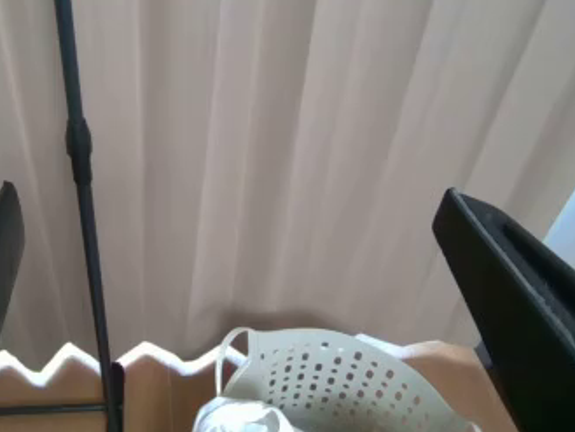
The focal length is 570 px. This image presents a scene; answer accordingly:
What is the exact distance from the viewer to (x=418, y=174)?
1.205 metres

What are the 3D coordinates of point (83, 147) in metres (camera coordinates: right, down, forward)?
(-0.274, -0.092, 0.738)

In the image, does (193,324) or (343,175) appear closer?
(343,175)

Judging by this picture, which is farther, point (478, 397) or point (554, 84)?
point (478, 397)

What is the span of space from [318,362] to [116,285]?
47.9cm

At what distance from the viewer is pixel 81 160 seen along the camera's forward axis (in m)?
0.746

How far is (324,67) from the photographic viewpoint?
0.977m

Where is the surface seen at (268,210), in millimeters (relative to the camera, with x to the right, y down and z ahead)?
(-44, -10, 1182)

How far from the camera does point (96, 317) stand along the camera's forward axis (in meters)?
0.962

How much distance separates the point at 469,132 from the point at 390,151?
15.0cm

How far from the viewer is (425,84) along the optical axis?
41.69 inches

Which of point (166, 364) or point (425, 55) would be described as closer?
point (425, 55)

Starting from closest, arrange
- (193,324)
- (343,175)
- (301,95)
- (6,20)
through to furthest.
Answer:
1. (6,20)
2. (301,95)
3. (343,175)
4. (193,324)

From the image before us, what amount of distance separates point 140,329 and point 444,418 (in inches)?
29.37

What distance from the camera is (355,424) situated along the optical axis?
52.20 inches

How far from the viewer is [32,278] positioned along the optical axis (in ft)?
3.893

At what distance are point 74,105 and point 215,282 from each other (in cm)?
68.7

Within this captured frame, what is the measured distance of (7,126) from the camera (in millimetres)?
954

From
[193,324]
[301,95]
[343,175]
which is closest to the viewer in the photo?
[301,95]

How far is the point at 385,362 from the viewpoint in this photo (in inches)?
47.38

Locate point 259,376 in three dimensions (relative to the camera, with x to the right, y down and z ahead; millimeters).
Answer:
(-62, 339, 1205)

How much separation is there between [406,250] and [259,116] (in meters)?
0.525

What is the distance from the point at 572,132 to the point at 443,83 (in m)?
0.311
